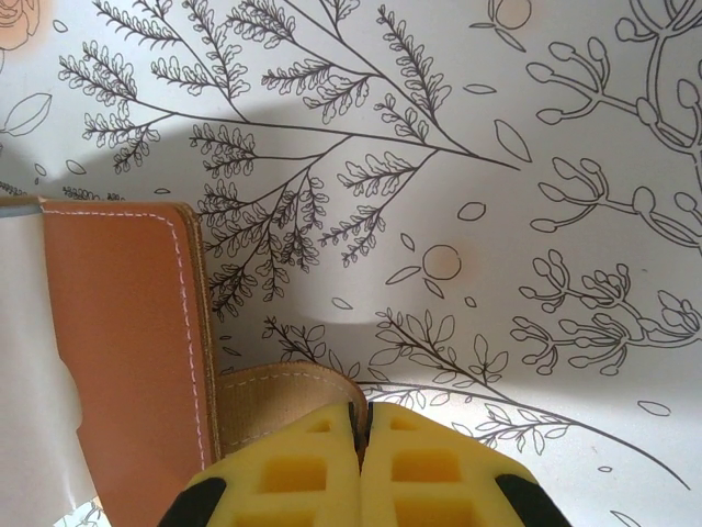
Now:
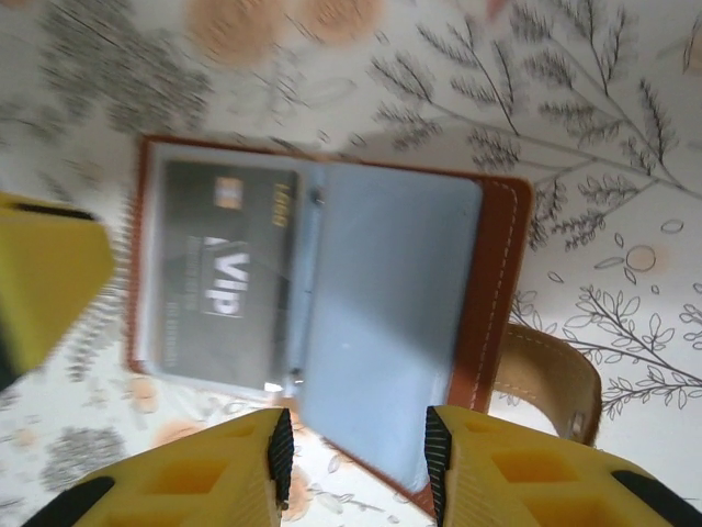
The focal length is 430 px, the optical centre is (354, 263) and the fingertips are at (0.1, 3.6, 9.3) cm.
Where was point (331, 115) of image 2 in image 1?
[41, 142]
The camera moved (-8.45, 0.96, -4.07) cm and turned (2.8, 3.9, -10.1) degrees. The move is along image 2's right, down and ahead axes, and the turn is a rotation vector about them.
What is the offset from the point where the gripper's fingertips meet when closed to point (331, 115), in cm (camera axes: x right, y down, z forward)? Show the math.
In image 1: (41, 142)
Lens distortion: small
Without the rotation = (41, 142) rotated by (-2.8, -3.9, 10.1) degrees = (25, 101)
Disparity in x = 25 - 331 = -306 px
Pixels from centre = 25 - 354 = -329 px
Depth = (focal length × move right - pixels from centre × move ahead) / disparity = (430 × (-8.45) - (-329) × (-4.07)) / (-306) = (-3633.5 - 1339.03) / (-306) = -4972.53 / (-306) = 16.3 cm
Right of the camera = (x - centre x) × depth / focal length = (331 - 354) × 16.3 / 430 = -0.9 cm
Down from the camera = (y - centre y) × depth / focal length = (115 - 263) × 16.3 / 430 = -5.6 cm
From the fingertips = (right, down, depth) - fingertips = (-0.9, -5.6, 16.3) - (0.1, 3.6, 9.3) = (-1.0, -9.2, 7.0) cm
Between the fingers? no
